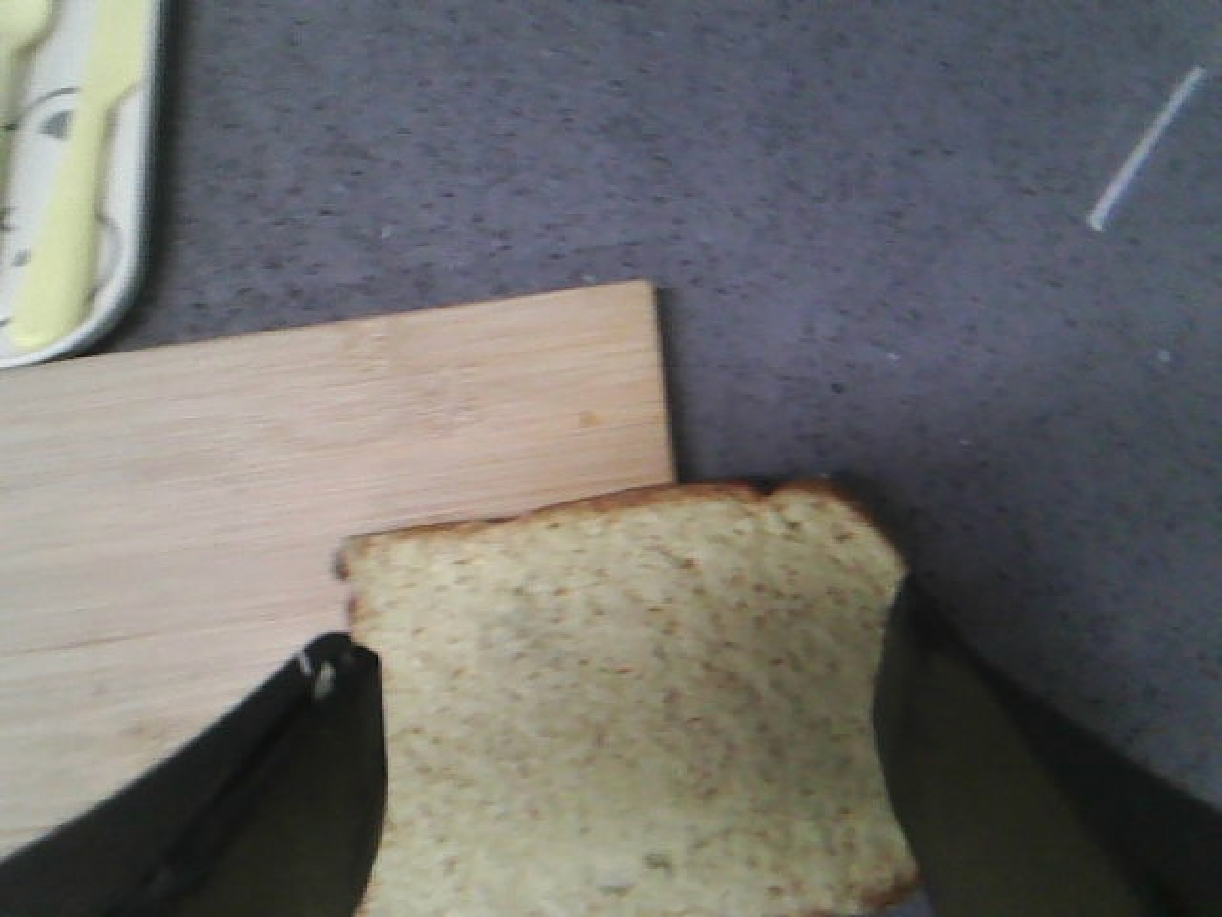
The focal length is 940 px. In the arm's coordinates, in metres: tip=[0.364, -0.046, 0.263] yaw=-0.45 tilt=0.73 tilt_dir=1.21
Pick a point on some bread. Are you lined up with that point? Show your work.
Bread: at (621, 698)
Going straight down, the gripper lands at: (667, 745)
Offset right in the picture ≈ -0.011 m
Offset up in the picture ≈ 0.011 m
Picture right, in the arm's axes = (cos(yaw), sin(yaw)) = (cos(-0.45), sin(-0.45)) = (0.900, -0.435)
Picture up, in the arm's axes = (-sin(yaw), cos(yaw)) = (0.435, 0.900)
Move = offset right * picture right + offset up * picture up = -0.011 * (0.900, -0.435) + 0.011 * (0.435, 0.900) = (-0.005, 0.015) m
Target = tip + move = (0.364, -0.046) + (-0.005, 0.015) = (0.359, -0.031) m
Distance to move = sqrt((-0.005)^2 + 0.015^2) = 0.016 m
Lined up (within 0.02 m)? 0.016 < 0.02, so yes
